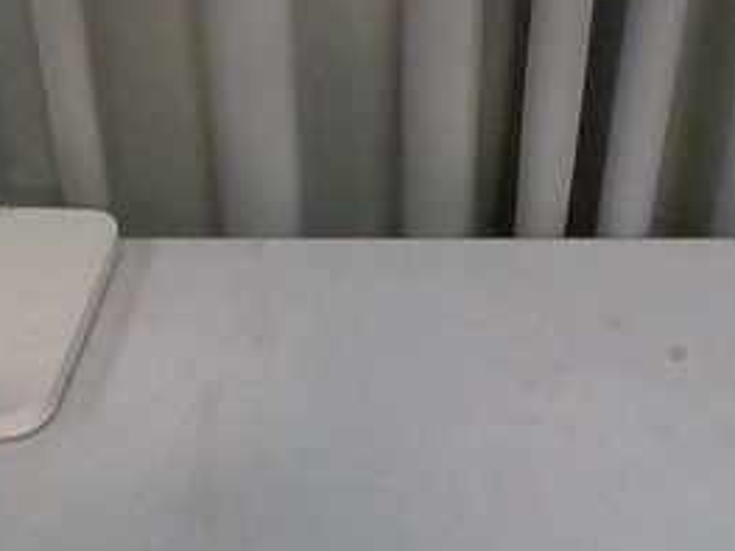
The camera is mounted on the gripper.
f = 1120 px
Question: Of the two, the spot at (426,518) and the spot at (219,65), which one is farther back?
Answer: the spot at (219,65)

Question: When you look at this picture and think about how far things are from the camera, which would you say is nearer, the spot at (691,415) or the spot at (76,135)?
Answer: the spot at (691,415)

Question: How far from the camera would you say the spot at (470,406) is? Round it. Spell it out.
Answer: fifty centimetres

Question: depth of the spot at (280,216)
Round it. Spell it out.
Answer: sixty-four centimetres

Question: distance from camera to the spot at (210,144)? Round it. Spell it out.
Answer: sixty-four centimetres

